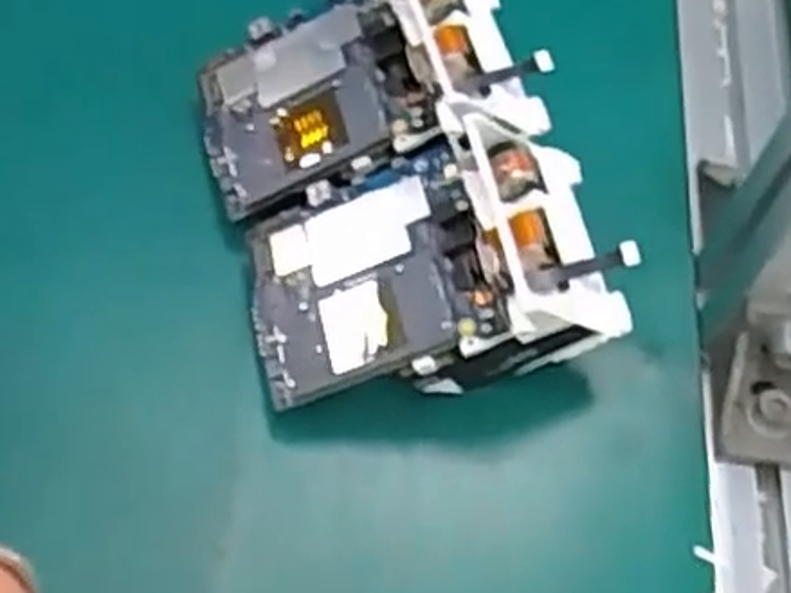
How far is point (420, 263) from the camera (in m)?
0.361
